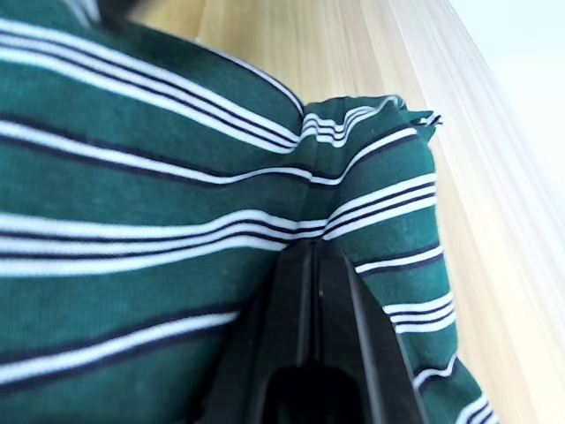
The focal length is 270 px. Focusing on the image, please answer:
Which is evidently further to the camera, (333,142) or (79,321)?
(333,142)

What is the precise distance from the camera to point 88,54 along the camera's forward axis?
0.07 meters

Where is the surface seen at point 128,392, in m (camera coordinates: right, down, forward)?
(-0.037, 0.038, 0.062)

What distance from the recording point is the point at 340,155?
0.11m

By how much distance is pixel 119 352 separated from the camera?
6.3 centimetres

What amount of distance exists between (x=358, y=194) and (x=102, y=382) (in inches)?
3.64

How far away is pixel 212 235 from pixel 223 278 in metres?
0.01

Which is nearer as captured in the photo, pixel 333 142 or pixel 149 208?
pixel 149 208

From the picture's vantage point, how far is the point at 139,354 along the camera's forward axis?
65mm

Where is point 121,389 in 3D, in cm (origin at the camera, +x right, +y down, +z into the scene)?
(-3.8, 3.8, 6.2)

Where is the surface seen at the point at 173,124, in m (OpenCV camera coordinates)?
(-0.036, -0.032, 0.083)

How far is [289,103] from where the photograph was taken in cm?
11.0

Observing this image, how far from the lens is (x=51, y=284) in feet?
0.20

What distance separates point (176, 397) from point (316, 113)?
113 mm

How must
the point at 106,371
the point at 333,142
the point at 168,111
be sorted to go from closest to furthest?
the point at 106,371 < the point at 168,111 < the point at 333,142

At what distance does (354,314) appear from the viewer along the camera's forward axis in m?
0.06

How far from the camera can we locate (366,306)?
64 mm

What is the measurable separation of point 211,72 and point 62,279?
75 millimetres

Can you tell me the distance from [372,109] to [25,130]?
0.373ft

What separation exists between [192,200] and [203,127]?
0.03 m

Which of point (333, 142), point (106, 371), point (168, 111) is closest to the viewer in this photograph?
point (106, 371)

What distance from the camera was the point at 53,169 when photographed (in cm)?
6.7

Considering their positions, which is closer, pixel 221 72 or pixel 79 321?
pixel 79 321
